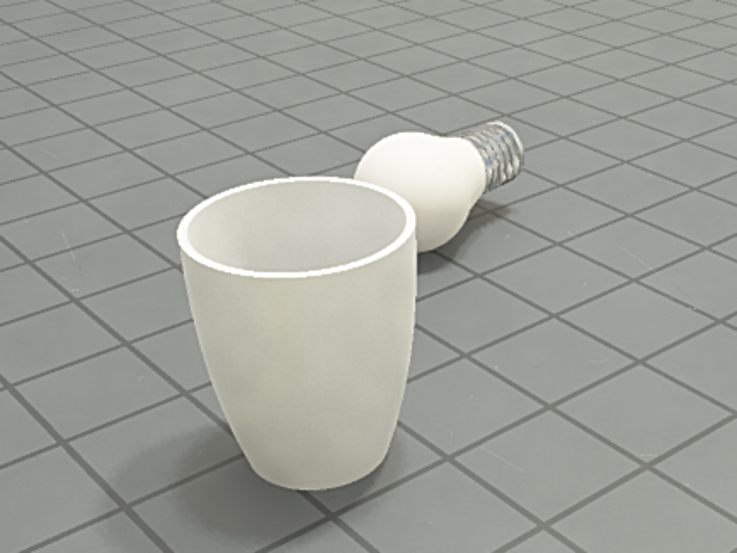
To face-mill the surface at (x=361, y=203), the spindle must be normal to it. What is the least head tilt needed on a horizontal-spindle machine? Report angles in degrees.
0
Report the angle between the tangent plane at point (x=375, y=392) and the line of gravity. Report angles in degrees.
9
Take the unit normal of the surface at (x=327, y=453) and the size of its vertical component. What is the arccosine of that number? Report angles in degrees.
76
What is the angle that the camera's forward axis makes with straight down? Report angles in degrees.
63
